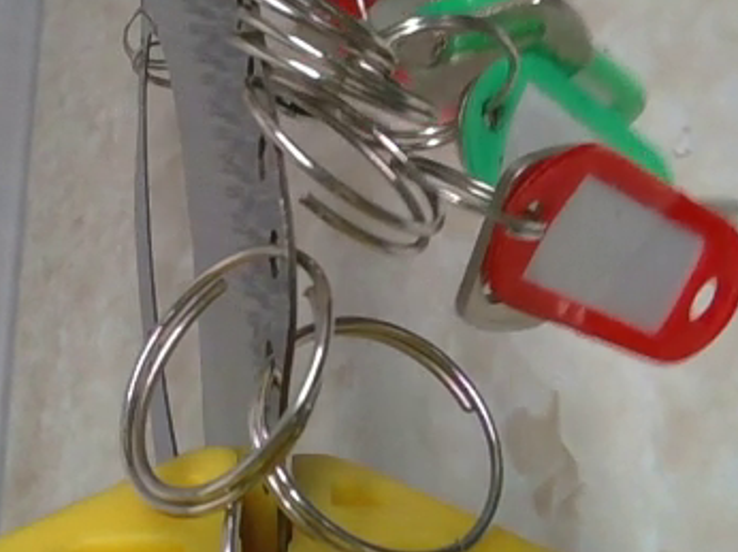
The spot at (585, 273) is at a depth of ten centimetres.
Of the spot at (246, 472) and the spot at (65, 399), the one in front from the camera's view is the spot at (246, 472).
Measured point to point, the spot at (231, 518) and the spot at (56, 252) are sixty centimetres apart.
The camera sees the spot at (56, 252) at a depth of sixty-three centimetres.
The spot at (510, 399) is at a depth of thirty-five centimetres.
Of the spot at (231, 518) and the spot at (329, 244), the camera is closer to the spot at (231, 518).
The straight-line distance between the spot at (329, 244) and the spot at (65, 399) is twenty-five centimetres.
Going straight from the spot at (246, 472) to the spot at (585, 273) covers five centimetres.
